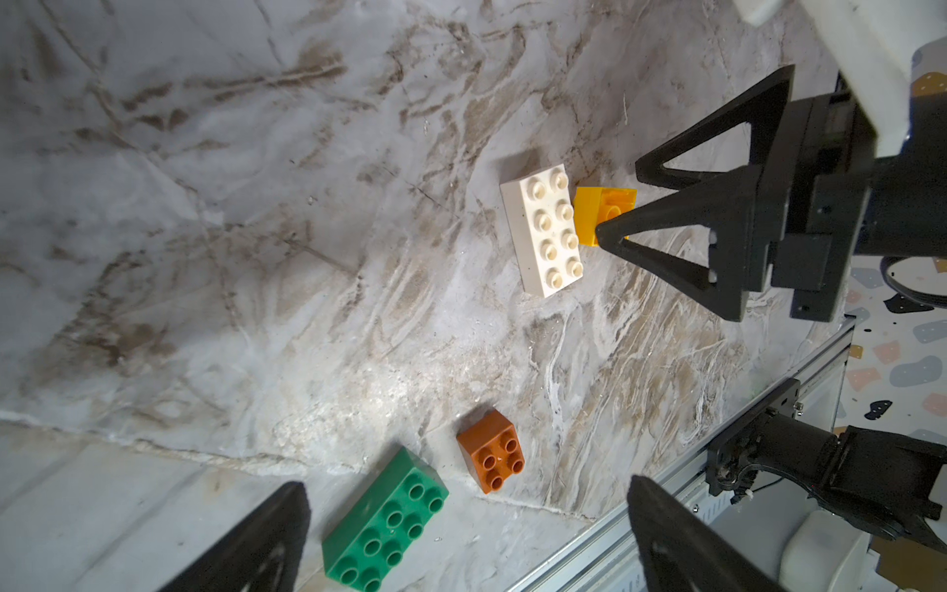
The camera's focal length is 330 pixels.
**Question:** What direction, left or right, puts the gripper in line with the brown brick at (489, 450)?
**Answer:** right

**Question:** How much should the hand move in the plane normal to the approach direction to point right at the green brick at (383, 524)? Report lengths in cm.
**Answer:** left: 4.4 cm, down: 8.5 cm

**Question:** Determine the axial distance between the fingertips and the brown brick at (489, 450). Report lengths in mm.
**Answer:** about 79 mm

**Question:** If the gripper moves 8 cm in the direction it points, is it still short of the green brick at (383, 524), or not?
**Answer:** no

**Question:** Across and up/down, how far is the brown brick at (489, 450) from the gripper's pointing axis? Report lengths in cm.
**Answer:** right: 1.3 cm, down: 7.2 cm

